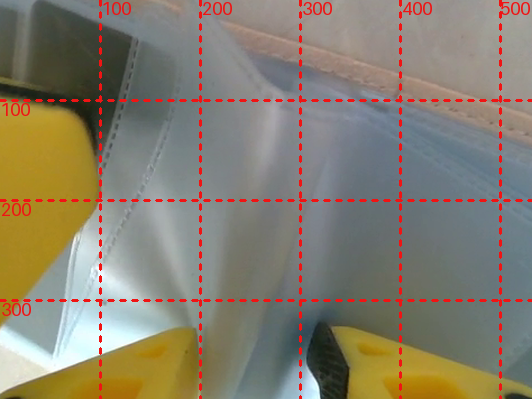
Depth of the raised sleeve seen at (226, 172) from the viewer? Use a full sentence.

In this image, the depth of the raised sleeve seen at (226, 172) is roughly 3.4 inches.

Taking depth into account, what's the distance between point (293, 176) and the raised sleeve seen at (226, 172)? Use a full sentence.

distance from point (293, 176) to the raised sleeve seen at (226, 172) is roughly 0.5 inches

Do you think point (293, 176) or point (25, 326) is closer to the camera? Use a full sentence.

Between point (293, 176) and point (25, 326), the one more in the foreground is point (293, 176).

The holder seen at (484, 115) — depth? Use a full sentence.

In camera coordinates, the holder seen at (484, 115) has a depth of 2.9 inches.

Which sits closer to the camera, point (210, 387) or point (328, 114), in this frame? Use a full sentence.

Between point (210, 387) and point (328, 114), the lens is nearest to point (328, 114).

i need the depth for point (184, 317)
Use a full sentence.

Point (184, 317) sits 3.9 inches from the camera.

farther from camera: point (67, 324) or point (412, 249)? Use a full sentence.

Comparing point (67, 324) with point (412, 249), the object at greater depth is point (67, 324).

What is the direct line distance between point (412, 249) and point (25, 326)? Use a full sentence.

From point (412, 249) to point (25, 326) it is 4.1 inches.

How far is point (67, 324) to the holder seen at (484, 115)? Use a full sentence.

The direct distance between point (67, 324) and the holder seen at (484, 115) works out to 4.2 inches.

